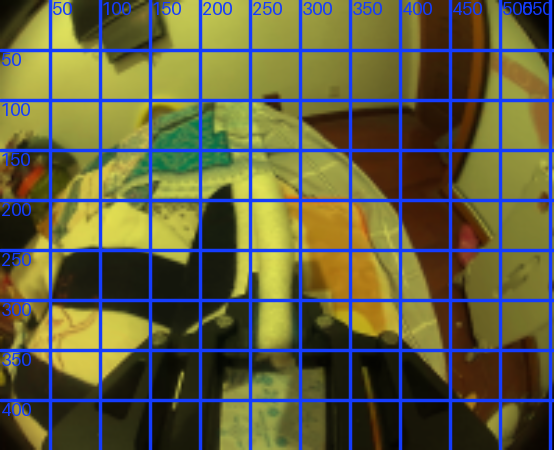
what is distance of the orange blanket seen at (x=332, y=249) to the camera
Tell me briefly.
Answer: Maybe 276 millimetres.
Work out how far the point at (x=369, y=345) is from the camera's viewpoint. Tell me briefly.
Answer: That's 65 millimetres.
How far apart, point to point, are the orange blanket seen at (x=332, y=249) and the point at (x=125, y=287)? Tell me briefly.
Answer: My estimate is 265 millimetres.
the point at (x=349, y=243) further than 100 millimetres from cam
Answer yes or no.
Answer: Yes
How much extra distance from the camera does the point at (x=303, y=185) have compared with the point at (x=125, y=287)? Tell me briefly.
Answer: Roughly 191 millimetres.
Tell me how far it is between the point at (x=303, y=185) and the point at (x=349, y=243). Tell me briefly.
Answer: ~157 millimetres
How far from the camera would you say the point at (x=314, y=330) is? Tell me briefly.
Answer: Close to 74 millimetres.
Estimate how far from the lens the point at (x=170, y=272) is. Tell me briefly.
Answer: Approximately 229 millimetres.
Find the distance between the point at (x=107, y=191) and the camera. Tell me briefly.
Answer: The depth is 499 millimetres.
